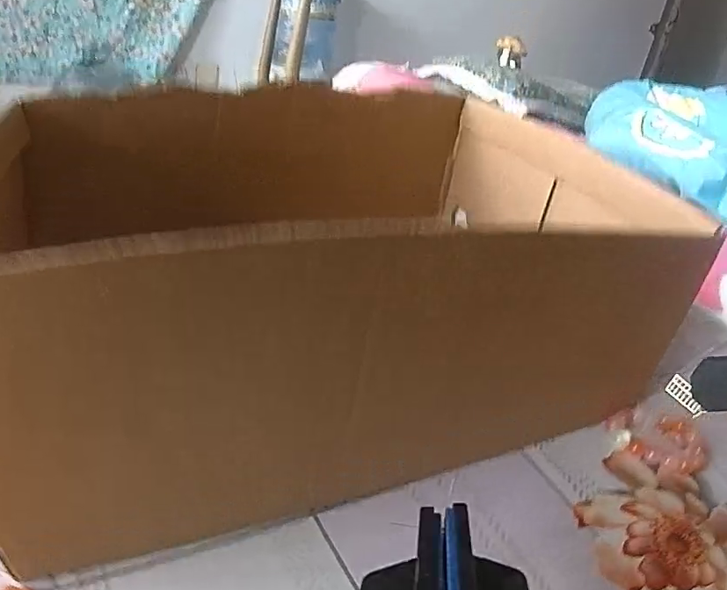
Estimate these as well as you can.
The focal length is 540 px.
Camera-to-point (x=479, y=286) range? Answer in a sentence. I'd say 14.8 cm.
what is distance of point (x=360, y=42) to the camera
Answer in a sentence. The depth is 199.6 cm.
distance from camera to point (x=90, y=261)? Tell me briefly. About 9.8 cm.
Are the camera and point (x=549, y=490) less than 10 cm apart? no
Checking: how far is point (x=429, y=439) from point (x=549, y=490)? Tell me briefly. approx 6.4 cm
How far is point (x=511, y=471) away from point (x=479, y=286)? Tell me briefly. Roughly 10.0 cm.
What's the depth of point (x=429, y=439) in this frame? Tell me briefly. About 18.3 cm.
